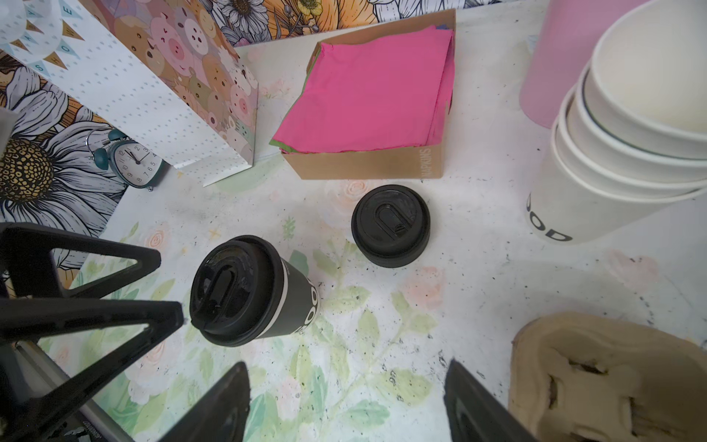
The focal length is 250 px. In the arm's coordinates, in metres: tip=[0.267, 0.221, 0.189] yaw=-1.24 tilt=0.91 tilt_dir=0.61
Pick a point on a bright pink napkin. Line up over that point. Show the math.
Bright pink napkin: pixel (376, 88)
Spot straight below the gripper: (408, 354)
Gap right in the image ≈ -0.010 m
Gap up in the image ≈ 0.310 m
Image right, in the arm's axes = (cos(yaw), sin(yaw)) = (cos(-1.24), sin(-1.24)) = (0.325, -0.946)
Image up, in the arm's axes = (-sin(yaw), cos(yaw)) = (0.946, 0.325)
Move = gap right * image right + gap up * image up = -0.010 * (0.325, -0.946) + 0.310 * (0.946, 0.325) = (0.290, 0.110) m
Target = tip + move = (0.267, 0.221) + (0.290, 0.110) = (0.557, 0.331) m
Distance to move = sqrt(0.290^2 + 0.110^2) = 0.310 m
Lined up to begin with (within 0.02 m)? 0.310 >= 0.02, so no
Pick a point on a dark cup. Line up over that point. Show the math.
Dark cup: pixel (254, 298)
Spot straight below the gripper: (408, 354)
Gap right in the image ≈ -0.099 m
Gap up in the image ≈ 0.039 m
Image right, in the arm's axes = (cos(yaw), sin(yaw)) = (cos(-1.24), sin(-1.24)) = (0.325, -0.946)
Image up, in the arm's axes = (-sin(yaw), cos(yaw)) = (0.946, 0.325)
Move = gap right * image right + gap up * image up = -0.099 * (0.325, -0.946) + 0.039 * (0.946, 0.325) = (0.005, 0.106) m
Target = tip + move = (0.267, 0.221) + (0.005, 0.106) = (0.272, 0.327) m
Distance to move = sqrt(0.005^2 + 0.106^2) = 0.106 m
Lined up to begin with (within 0.02 m)? 0.106 >= 0.02, so no
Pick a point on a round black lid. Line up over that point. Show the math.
Round black lid: pixel (391, 212)
Spot straight below the gripper: (408, 354)
Gap right in the image ≈ -0.003 m
Gap up in the image ≈ 0.134 m
Image right, in the arm's axes = (cos(yaw), sin(yaw)) = (cos(-1.24), sin(-1.24)) = (0.325, -0.946)
Image up, in the arm's axes = (-sin(yaw), cos(yaw)) = (0.946, 0.325)
Move = gap right * image right + gap up * image up = -0.003 * (0.325, -0.946) + 0.134 * (0.946, 0.325) = (0.126, 0.046) m
Target = tip + move = (0.267, 0.221) + (0.126, 0.046) = (0.393, 0.267) m
Distance to move = sqrt(0.126^2 + 0.046^2) = 0.134 m
Lined up to begin with (within 0.02 m)? 0.134 >= 0.02, so no
